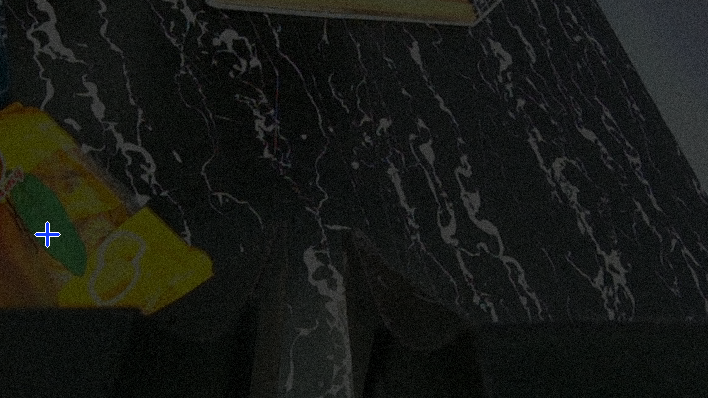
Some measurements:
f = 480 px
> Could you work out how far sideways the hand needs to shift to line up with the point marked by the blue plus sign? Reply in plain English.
For the point marked by the blue plus sign: 5.0 in left.
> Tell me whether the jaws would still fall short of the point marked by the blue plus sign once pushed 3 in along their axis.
No
